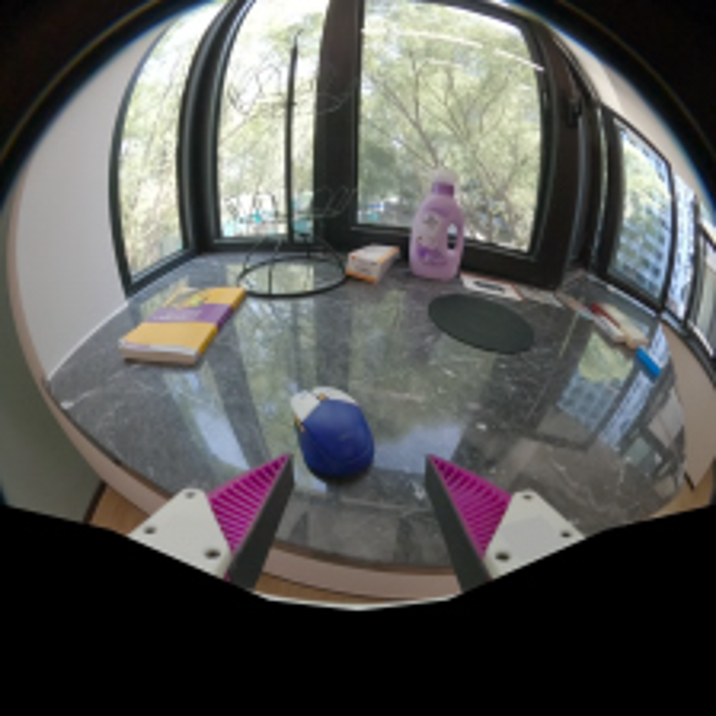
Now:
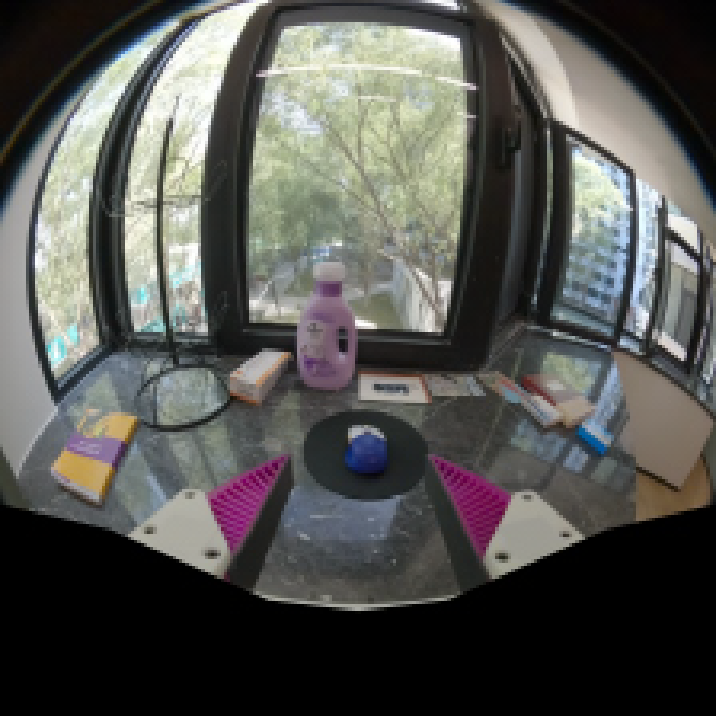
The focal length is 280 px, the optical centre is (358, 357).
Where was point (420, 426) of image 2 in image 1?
[521, 313]
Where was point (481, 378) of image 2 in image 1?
[559, 296]
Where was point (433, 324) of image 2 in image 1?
[518, 245]
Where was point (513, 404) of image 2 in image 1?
[585, 319]
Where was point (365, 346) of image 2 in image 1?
[465, 252]
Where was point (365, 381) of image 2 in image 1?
[467, 279]
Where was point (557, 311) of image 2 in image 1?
[612, 271]
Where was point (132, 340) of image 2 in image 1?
[221, 244]
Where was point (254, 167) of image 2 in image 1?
[365, 95]
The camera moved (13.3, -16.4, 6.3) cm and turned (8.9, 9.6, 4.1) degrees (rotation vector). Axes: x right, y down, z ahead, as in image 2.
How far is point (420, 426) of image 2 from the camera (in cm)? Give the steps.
Match in image 1: (521, 313)
Lens distortion: too large to triangulate
Depth ≈ 53.0 cm
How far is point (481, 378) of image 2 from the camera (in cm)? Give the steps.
Match in image 1: (559, 296)
Lens distortion: too large to triangulate
Depth ≈ 71.6 cm
